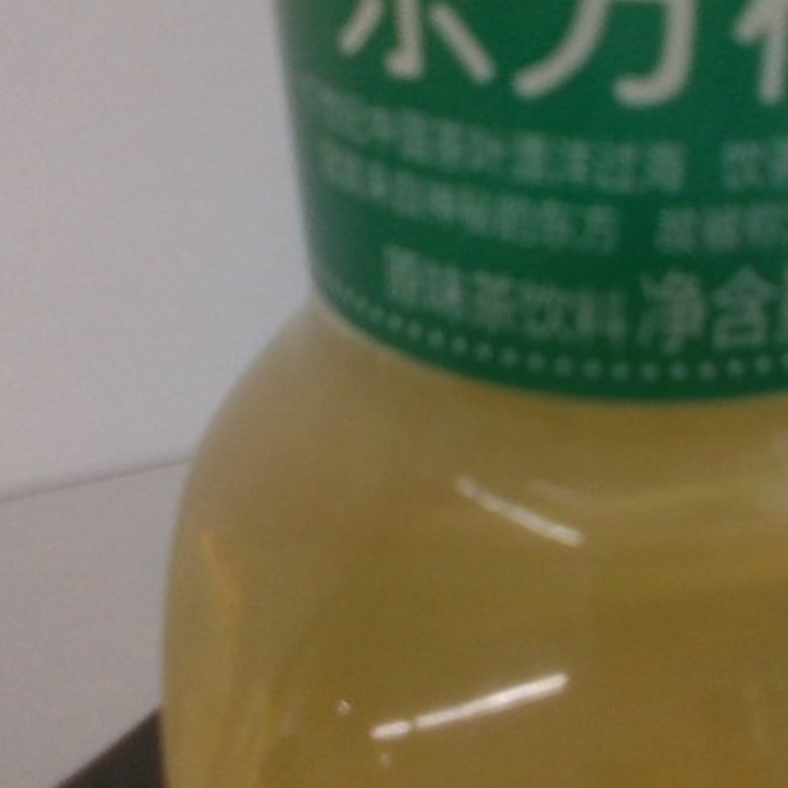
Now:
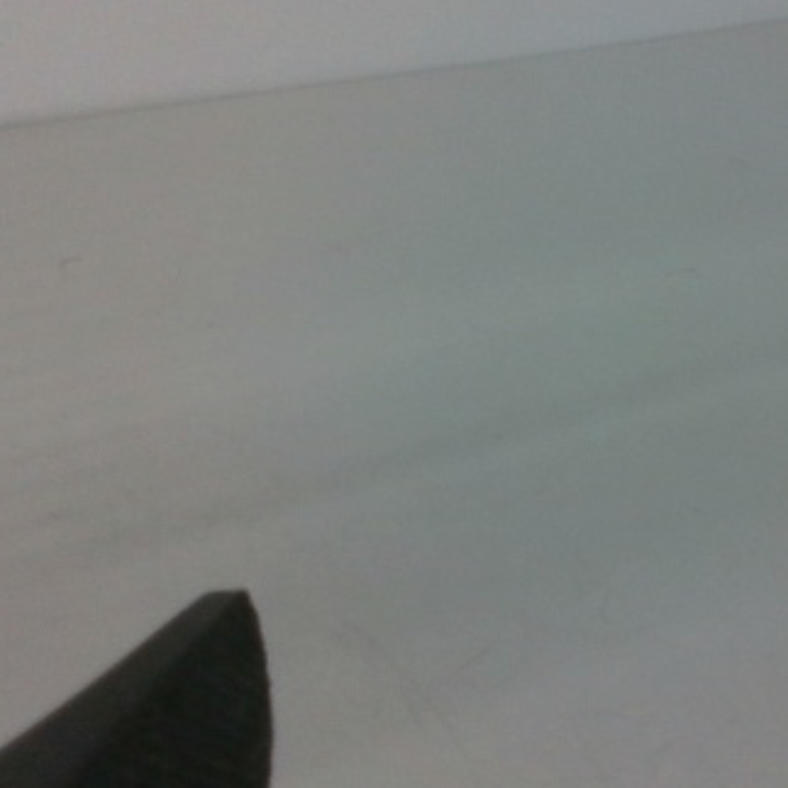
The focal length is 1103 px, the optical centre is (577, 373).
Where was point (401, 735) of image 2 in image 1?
out of view
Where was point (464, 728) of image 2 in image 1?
out of view
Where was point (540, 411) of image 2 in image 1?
out of view
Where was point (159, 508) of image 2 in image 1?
out of view
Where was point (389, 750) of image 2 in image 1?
out of view
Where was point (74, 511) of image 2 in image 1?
out of view
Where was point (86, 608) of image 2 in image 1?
out of view
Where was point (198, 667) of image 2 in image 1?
on the gripper
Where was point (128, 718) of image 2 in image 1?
on the gripper
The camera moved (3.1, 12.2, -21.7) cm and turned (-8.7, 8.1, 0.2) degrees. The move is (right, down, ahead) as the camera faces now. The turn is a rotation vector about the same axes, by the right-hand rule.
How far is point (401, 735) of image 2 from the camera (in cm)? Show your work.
In image 1: out of view, so can't triangulate
Depth by eye ≈ 34.0 cm
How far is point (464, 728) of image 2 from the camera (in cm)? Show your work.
In image 1: out of view, so can't triangulate
Depth by eye ≈ 34.4 cm
